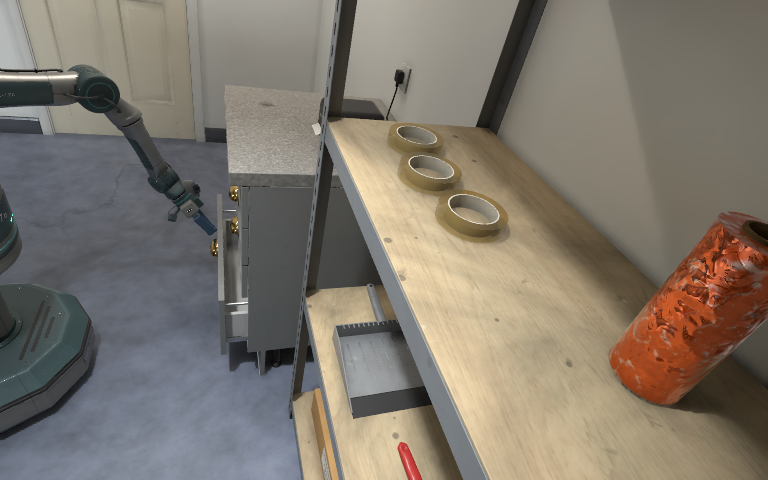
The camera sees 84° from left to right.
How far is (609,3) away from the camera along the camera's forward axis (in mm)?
695

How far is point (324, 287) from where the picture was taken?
140.9 centimetres

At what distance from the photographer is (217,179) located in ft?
8.459

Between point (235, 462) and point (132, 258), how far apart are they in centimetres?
108.6

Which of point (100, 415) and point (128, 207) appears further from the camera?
point (128, 207)

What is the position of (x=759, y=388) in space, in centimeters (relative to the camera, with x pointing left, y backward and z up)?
(-43.7, -50.0, -17.3)

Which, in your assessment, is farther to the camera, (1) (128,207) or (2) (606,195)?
(1) (128,207)

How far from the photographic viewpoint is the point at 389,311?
1.171m

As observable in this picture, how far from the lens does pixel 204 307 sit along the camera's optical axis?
1.808m

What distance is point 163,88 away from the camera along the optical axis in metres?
2.639

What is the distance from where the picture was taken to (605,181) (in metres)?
0.712

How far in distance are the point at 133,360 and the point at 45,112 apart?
187.0 cm

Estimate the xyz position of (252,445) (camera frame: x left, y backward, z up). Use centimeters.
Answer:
(43.0, -140.5, -67.2)

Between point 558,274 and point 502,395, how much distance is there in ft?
0.798

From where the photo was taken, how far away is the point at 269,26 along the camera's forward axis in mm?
2589

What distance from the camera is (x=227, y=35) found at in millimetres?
2554

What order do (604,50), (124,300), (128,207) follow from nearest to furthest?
(604,50)
(124,300)
(128,207)

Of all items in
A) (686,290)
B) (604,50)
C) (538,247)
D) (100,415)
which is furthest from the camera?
(100,415)

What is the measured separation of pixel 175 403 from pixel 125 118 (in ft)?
3.076

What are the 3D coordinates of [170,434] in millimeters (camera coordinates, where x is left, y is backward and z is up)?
(687, -1381, -626)

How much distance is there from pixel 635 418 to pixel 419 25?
1265mm

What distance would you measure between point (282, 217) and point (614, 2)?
87.9 cm

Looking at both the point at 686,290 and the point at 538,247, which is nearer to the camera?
the point at 686,290
